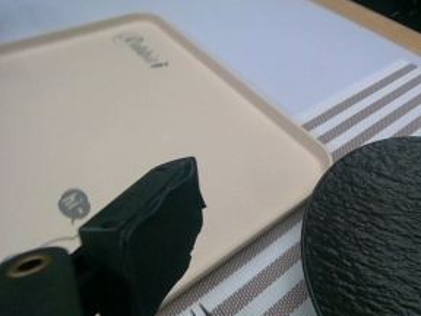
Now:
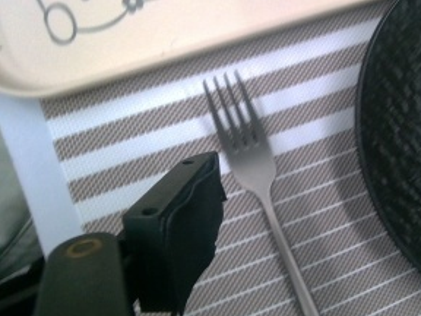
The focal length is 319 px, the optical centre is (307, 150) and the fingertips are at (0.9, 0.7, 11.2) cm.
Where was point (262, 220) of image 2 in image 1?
out of view
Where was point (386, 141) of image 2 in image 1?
[349, 312]
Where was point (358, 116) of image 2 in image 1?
[315, 299]
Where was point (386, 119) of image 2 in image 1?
[340, 292]
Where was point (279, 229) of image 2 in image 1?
out of view
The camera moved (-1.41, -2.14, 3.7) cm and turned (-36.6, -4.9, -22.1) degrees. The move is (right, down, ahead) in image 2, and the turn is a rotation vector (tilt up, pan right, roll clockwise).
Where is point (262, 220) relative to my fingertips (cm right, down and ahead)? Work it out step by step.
Match in image 1: out of view, so can't triangulate
Estimated depth ≈ 17.4 cm
Right of the camera = (x - centre x) · depth / focal length = (262 - 307) · 17.4 / 319 = -2.5 cm
Down from the camera = (y - centre y) · depth / focal length = (220 - 150) · 17.4 / 319 = 3.8 cm
From the fingertips = (right, down, depth) - fingertips = (-2.5, 3.8, 17.4) - (0.9, 0.7, 11.2) = (-3.4, 3.1, 6.2) cm
Would the fingertips close on that exact spot? no
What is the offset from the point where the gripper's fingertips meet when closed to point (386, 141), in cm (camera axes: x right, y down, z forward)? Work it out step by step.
Match in image 1: (349, 312)
Lens distortion: small
Without the rotation = (349, 312) rotated by (36.6, 4.9, 22.1) degrees = (351, 109)
Parallax in x = 351 - 386 = -35 px
Pixels from centre = 351 - 307 = 44 px
Depth = (focal length · move right - pixels from centre · move ahead) / parallax = (319 · (-1.41) - 44 · 3.7) / (-35) = (-449.79 - 162.8) / (-35) = -612.59 / (-35) = 17.5 cm
Right of the camera = (x - centre x) · depth / focal length = (386 - 307) · 17.5 / 319 = 4.3 cm
Down from the camera = (y - centre y) · depth / focal length = (141 - 150) · 17.5 / 319 = -0.5 cm
From the fingertips = (right, down, depth) - fingertips = (4.3, -0.5, 17.5) - (0.9, 0.7, 11.2) = (3.4, -1.2, 6.3) cm
Would the fingertips close on that exact spot? no
